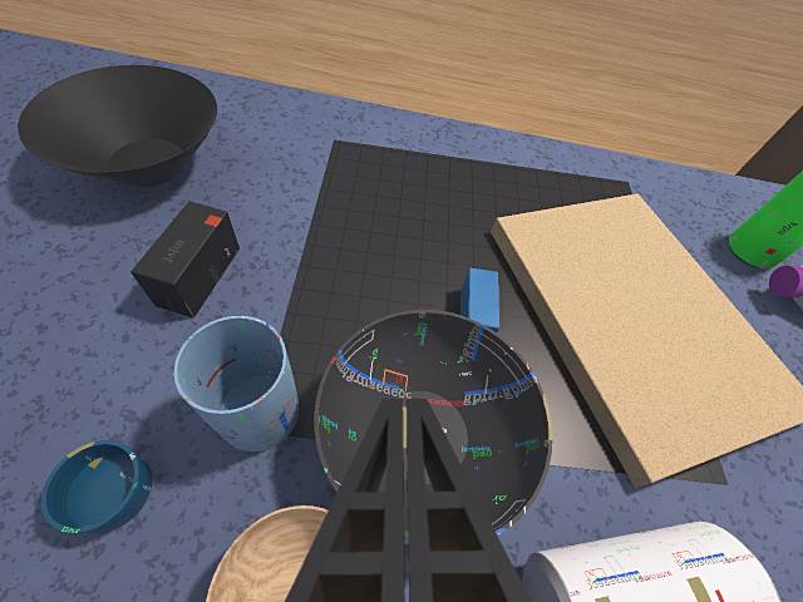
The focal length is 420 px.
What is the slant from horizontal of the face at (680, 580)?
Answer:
17 degrees.
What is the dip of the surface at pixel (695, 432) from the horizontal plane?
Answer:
0 degrees.
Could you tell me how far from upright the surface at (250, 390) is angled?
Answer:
90 degrees.
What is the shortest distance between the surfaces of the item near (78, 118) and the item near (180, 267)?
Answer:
4.2 centimetres.
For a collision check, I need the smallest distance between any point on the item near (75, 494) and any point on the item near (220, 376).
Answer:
4.6 centimetres.
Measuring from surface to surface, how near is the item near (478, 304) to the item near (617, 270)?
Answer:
3.6 centimetres.
